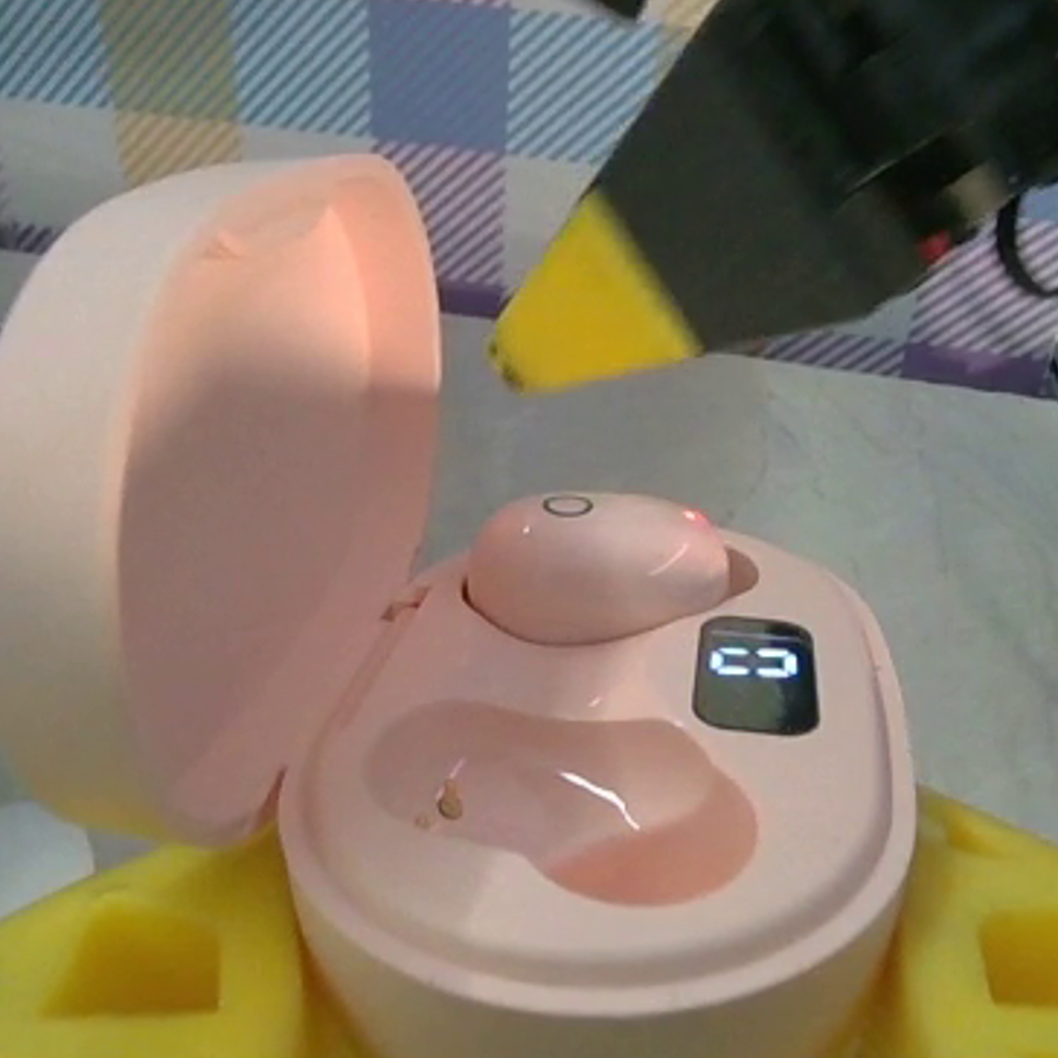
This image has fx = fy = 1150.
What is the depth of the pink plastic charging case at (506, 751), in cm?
6.0
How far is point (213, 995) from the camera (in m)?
0.07
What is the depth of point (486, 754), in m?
0.07
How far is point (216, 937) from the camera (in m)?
0.06
